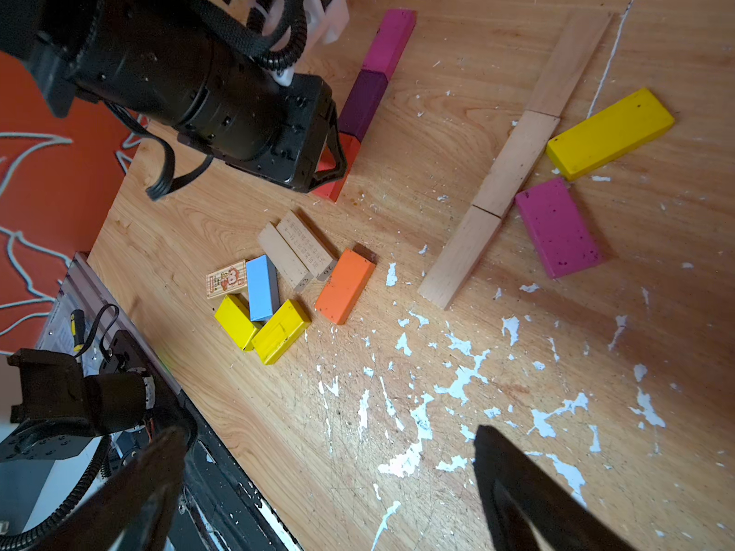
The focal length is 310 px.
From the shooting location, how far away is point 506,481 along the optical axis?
85 millimetres

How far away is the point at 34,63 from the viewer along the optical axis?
106 millimetres

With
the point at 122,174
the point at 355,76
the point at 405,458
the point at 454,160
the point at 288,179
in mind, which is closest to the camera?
the point at 288,179

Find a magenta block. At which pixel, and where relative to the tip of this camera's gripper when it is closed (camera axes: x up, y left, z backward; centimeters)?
(557,228), offset (7.9, -13.9, -13.1)

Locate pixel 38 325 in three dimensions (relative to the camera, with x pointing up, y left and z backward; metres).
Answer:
(-0.082, 0.571, -0.470)

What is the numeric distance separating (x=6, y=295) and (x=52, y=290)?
5.5 centimetres

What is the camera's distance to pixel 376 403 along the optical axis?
263 millimetres

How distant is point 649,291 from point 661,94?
0.12 metres

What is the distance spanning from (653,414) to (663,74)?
8.12 inches

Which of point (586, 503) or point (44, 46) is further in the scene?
point (586, 503)

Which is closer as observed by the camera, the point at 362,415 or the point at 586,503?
the point at 586,503

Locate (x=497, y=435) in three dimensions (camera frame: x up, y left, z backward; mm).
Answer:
(-42, -36, -92)

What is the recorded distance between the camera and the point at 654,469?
20.3 centimetres

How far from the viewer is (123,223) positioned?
0.44m

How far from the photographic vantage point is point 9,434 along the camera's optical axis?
0.22m

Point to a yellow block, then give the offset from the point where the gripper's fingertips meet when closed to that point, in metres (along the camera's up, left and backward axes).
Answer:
[609,134], offset (0.137, -0.171, -0.130)

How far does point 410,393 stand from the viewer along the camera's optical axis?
10.03 inches

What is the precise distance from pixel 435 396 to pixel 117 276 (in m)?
0.47

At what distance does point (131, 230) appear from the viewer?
0.43 meters
